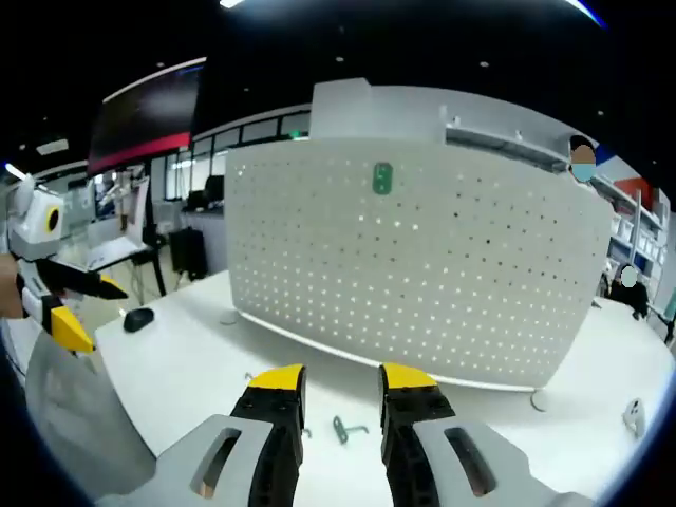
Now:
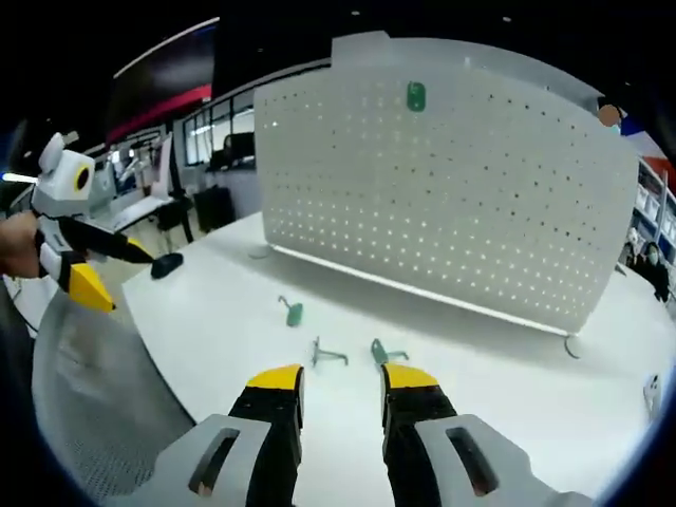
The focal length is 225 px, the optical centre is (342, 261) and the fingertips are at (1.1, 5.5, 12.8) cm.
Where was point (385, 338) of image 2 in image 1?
[344, 414]
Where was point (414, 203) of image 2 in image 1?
[378, 279]
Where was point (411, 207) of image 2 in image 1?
[374, 283]
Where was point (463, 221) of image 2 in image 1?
[427, 288]
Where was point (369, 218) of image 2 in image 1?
[332, 294]
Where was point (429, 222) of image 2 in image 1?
[392, 294]
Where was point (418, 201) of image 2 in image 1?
[382, 275]
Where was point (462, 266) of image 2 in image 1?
[427, 330]
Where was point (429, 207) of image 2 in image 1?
[392, 279]
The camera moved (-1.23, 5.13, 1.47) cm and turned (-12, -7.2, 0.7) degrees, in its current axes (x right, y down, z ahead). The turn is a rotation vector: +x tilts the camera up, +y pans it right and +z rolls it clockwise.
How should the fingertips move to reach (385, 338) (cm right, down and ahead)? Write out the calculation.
In image 1: (344, 414)
Lens distortion: too large to triangulate
Estimated depth: about 29.2 cm
Right of the camera: about 6.0 cm
Down from the camera: about 10.6 cm
From the fingertips = (right, down, depth) - fingertips = (6.0, 10.6, 29.2) - (1.1, 5.5, 12.8) = (4.9, 5.1, 16.4) cm
Would closing now pinch that exact spot? no
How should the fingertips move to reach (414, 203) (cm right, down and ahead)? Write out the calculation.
In image 1: (378, 279)
Lens distortion: too large to triangulate
Estimated depth: about 30.9 cm
Right of the camera: about 10.6 cm
Down from the camera: about -8.5 cm
From the fingertips = (right, down, depth) - fingertips = (10.6, -8.5, 30.9) - (1.1, 5.5, 12.8) = (9.5, -14.0, 18.1) cm
Would closing now pinch that exact spot? no
